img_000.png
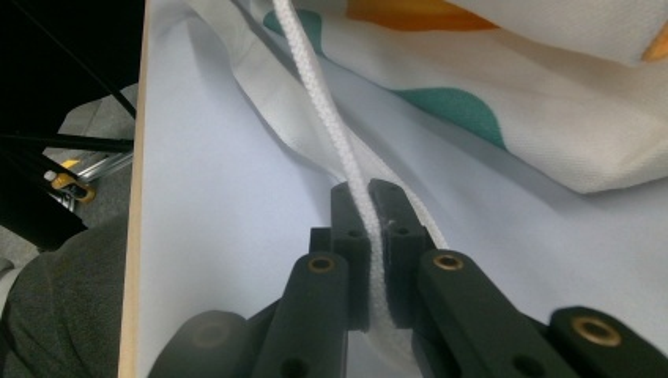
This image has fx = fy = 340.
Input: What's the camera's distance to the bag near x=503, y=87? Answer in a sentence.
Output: The range from the camera to the bag near x=503, y=87 is 4.5 inches.
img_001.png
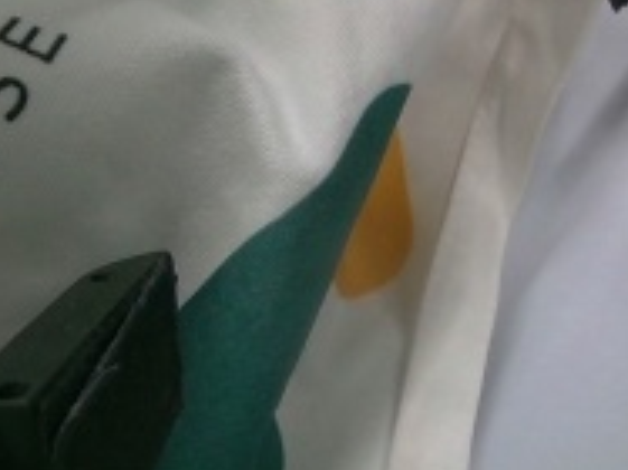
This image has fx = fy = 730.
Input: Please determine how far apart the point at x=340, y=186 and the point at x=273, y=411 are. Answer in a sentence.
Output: Between the point at x=340, y=186 and the point at x=273, y=411, the distance is 1.9 inches.
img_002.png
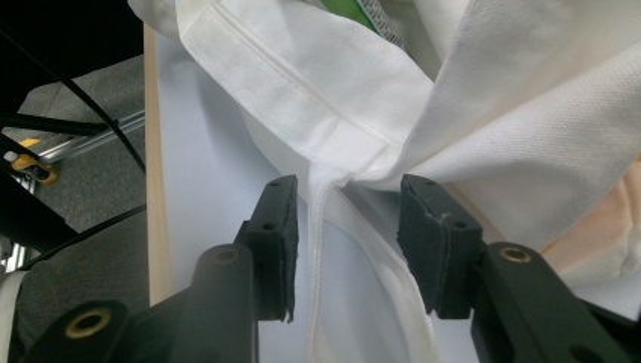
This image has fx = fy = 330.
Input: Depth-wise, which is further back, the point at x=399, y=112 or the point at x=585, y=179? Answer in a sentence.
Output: Of the point at x=399, y=112 and the point at x=585, y=179, the more distant from the viewpoint is the point at x=399, y=112.
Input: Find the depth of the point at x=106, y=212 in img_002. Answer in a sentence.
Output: The distance from the camera to the point at x=106, y=212 in img_002 is 41.8 inches.
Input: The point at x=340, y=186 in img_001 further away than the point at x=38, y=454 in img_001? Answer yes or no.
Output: Yes.
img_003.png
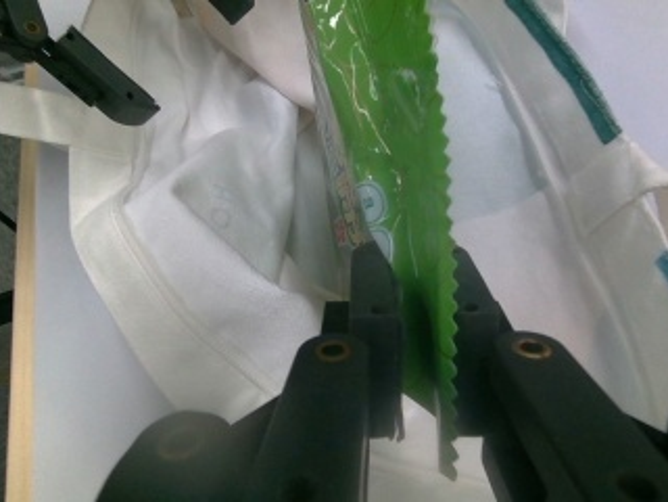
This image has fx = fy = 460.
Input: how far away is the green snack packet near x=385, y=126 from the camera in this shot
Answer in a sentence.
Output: Along the camera's viewing axis, the green snack packet near x=385, y=126 is 4.2 inches out.
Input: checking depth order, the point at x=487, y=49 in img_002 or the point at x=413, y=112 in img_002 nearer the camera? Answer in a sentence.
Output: From the camera's viewpoint, the closer of the point at x=487, y=49 in img_002 and the point at x=413, y=112 in img_002 is the point at x=487, y=49 in img_002.
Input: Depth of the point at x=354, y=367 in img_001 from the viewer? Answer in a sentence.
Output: The point at x=354, y=367 in img_001 is at a depth of 8.4 inches.
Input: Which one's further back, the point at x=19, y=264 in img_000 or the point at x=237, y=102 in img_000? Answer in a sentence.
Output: Comparing the point at x=237, y=102 in img_000 and the point at x=19, y=264 in img_000, the more distant object is the point at x=19, y=264 in img_000.
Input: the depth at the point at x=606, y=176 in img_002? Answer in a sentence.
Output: The range from the camera to the point at x=606, y=176 in img_002 is 3.5 inches.
